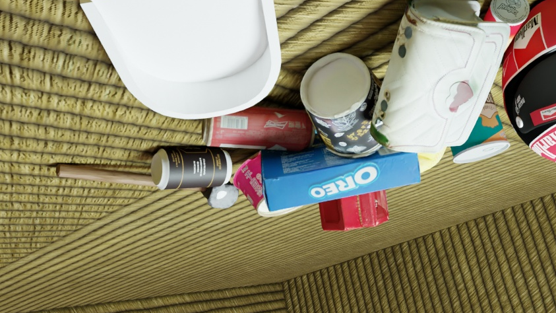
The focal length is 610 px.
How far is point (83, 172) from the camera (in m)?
1.084
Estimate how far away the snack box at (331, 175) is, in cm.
98.7
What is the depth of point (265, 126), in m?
0.912
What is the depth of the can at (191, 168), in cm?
108.8
